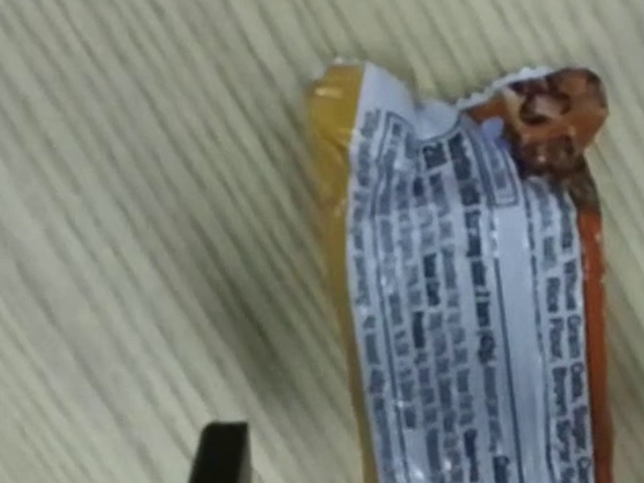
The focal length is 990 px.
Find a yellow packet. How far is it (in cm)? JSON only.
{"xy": [458, 201], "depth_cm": 16.8}
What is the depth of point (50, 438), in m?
0.194
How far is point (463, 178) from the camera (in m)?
0.168
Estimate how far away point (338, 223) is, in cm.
17.3
